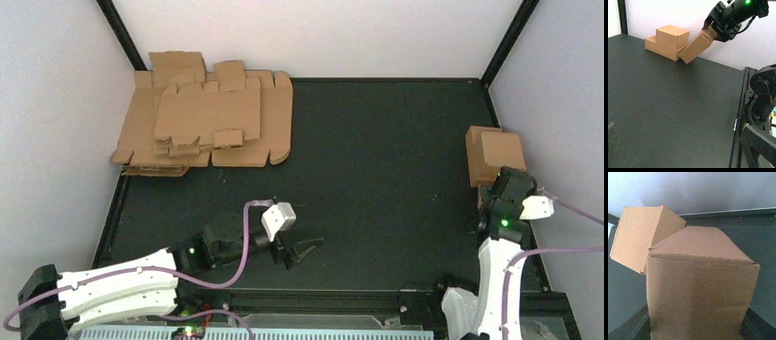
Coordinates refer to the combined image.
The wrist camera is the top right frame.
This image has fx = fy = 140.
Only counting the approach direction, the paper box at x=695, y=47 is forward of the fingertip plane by 443 mm.
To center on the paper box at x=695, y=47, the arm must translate right.
